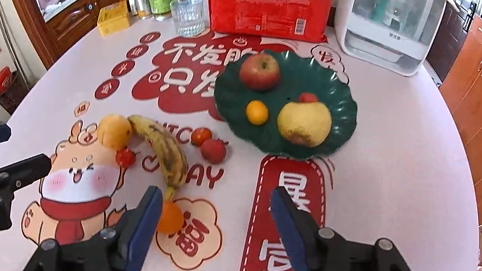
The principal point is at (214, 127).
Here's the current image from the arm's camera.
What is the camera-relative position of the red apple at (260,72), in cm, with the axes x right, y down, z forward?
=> (6.8, -9.4, 32.3)
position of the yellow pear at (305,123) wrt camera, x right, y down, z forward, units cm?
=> (10.8, -1.1, 24.8)
